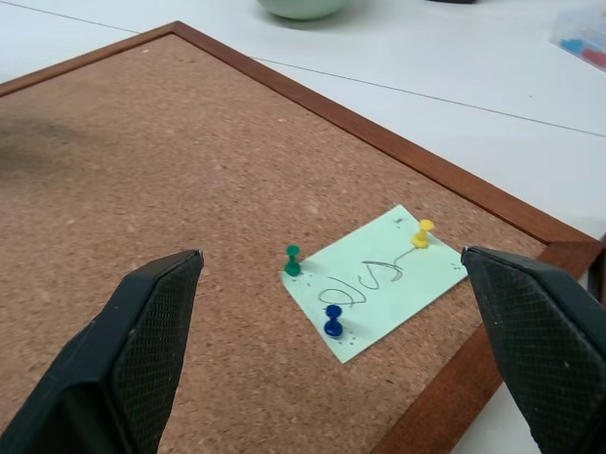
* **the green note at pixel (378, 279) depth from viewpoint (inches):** 6.8
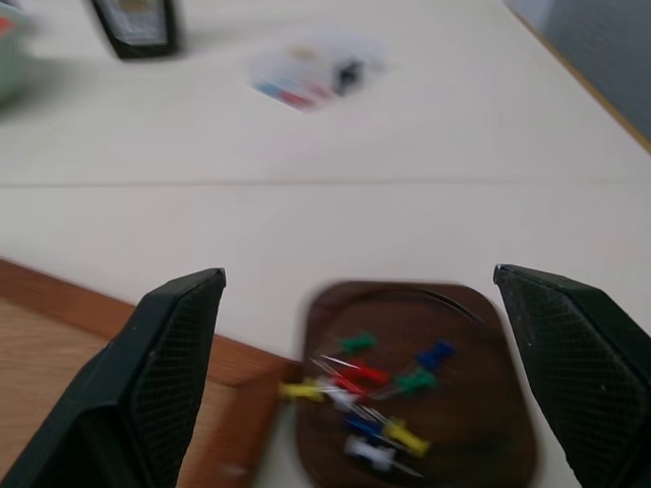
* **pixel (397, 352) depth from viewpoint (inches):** 6.6
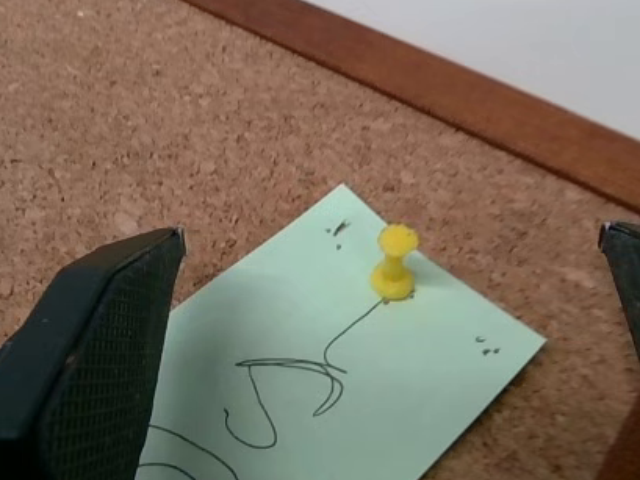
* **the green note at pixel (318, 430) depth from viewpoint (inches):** 3.9
